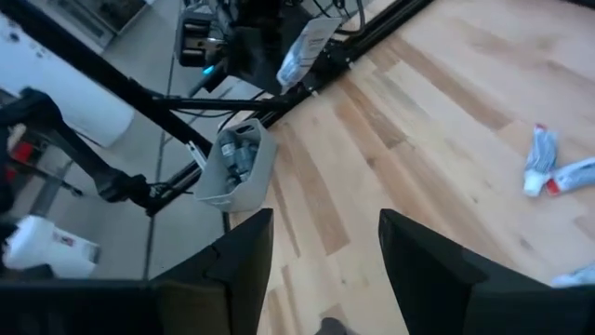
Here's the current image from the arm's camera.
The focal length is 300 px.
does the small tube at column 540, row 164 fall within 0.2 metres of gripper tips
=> no
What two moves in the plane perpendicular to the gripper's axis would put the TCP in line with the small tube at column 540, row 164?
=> right by 0.286 metres, then down by 0.067 metres
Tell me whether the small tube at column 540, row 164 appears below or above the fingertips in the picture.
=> above
